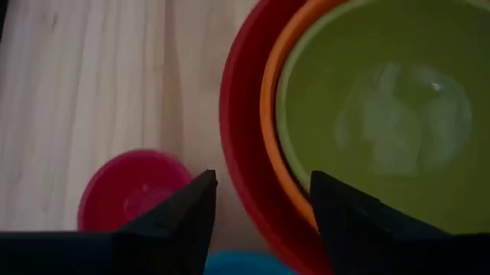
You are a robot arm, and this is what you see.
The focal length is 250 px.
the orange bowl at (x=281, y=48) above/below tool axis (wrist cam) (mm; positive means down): -56
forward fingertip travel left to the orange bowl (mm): 93
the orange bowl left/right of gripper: right
